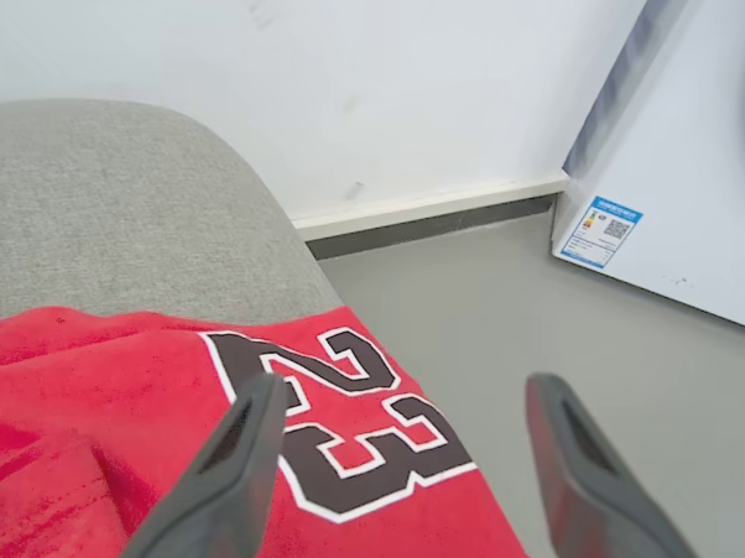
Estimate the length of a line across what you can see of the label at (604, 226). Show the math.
True span ≈ 10.1 cm
Edges: (583, 263), (618, 205)
Span in pixels = √((618 - 583)² + (263 - 205)²) = 68 px
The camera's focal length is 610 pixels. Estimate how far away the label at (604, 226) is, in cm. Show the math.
Distance = focal length × true span / span in pixels = 610 × 10.1 / 68 = 90.6 cm
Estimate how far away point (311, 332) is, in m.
0.274
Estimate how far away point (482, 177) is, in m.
0.844
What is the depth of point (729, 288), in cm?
90.8
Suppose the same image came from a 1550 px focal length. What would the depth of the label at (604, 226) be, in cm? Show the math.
Distance = focal length × true span / span in pixels = 1550 × 10.1 / 68 = 230.2 cm
